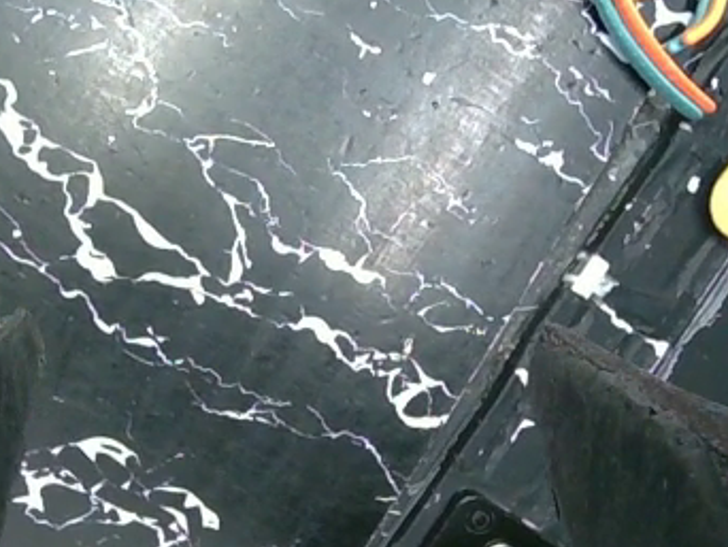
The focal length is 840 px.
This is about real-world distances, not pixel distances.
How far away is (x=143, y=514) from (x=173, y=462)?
0.029 m

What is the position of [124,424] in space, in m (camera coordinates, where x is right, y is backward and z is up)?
(-0.113, -0.389, -0.071)

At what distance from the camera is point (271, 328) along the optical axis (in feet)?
1.304

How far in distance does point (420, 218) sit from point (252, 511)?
0.164 metres

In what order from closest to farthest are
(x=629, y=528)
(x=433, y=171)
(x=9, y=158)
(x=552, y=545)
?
1. (x=629, y=528)
2. (x=9, y=158)
3. (x=433, y=171)
4. (x=552, y=545)

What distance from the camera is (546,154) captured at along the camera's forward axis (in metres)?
0.413

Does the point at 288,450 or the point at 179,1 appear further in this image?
the point at 288,450

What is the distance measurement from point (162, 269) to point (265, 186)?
6.1 centimetres

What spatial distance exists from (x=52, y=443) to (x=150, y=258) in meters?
0.099

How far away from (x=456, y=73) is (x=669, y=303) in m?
0.160

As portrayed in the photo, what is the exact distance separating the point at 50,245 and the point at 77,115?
0.061m

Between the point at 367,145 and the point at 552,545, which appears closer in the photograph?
the point at 367,145

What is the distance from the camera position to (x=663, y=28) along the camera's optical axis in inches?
16.47

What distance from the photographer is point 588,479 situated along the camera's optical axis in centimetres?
12.4

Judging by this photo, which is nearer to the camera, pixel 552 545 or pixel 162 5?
pixel 162 5

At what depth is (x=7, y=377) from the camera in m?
0.132

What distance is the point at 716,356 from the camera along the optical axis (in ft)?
1.458

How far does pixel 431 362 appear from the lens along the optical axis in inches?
16.35

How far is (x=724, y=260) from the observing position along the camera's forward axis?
44.0 cm

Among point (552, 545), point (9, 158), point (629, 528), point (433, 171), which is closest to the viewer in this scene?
point (629, 528)

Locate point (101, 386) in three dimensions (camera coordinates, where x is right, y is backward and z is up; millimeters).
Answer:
(-123, -385, -53)

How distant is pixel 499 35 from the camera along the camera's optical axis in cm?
40.2

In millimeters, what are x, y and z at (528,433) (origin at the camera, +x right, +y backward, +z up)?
(82, -434, -80)
